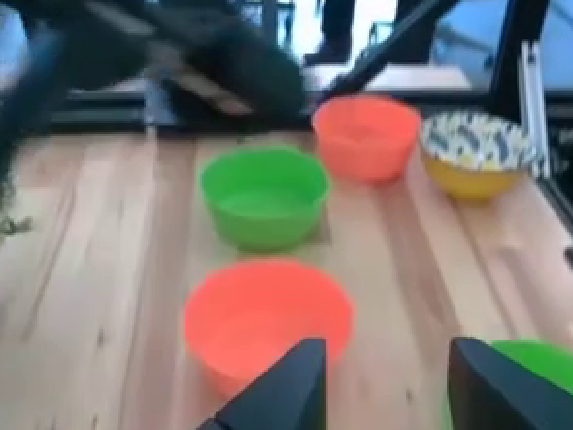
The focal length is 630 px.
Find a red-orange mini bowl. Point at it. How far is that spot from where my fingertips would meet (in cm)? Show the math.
Where the fingertips would meet: pixel (393, 371), depth ~ 11.0 cm
Red-orange mini bowl: pixel (267, 302), depth ~ 49.5 cm
Forward = object depth - fingertip depth = 49.5 - 11.0 = 38.5 cm
Right of the fingertips ~ -6.3 cm
Down from the fingertips ~ 1.4 cm
Straight-line distance = sqrt(forward**2 + right**2 + down**2) = sqrt(38.5**2 + (-6.3)**2 + 1.4**2) = 39.0 cm
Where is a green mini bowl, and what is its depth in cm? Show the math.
Position in the image: (263, 183)
Opposite edges: (204, 198), (325, 198)
Size in the image = 325 - 204 = 121 px
Actual size ~ 11.4 cm
Distance = focal length * actual size / size in the image = 630 * 11.4 / 121 = 59.4 cm
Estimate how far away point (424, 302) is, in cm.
52.5
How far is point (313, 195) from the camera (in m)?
0.606
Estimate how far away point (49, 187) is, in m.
0.628
